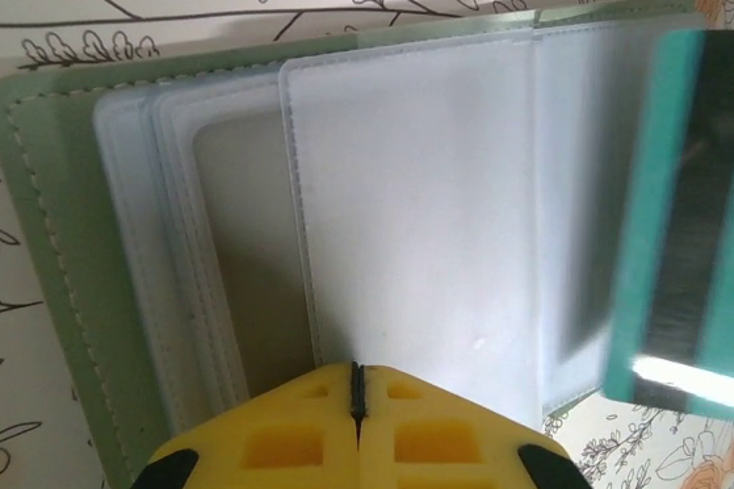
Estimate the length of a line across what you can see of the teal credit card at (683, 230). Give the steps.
Physical size ≈ 8.1 cm
Edges: (683, 32), (683, 410)
Size in pixels = 410 − 32 = 378 px
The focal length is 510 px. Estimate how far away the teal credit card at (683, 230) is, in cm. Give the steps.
Distance = focal length × physical size / size in pixels = 510 × 8.1 / 378 = 10.9 cm
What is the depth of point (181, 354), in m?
0.09
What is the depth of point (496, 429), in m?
0.07
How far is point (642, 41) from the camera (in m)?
0.13
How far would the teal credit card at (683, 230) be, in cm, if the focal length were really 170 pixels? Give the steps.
Distance = focal length × physical size / size in pixels = 170 × 8.1 / 378 = 3.6 cm
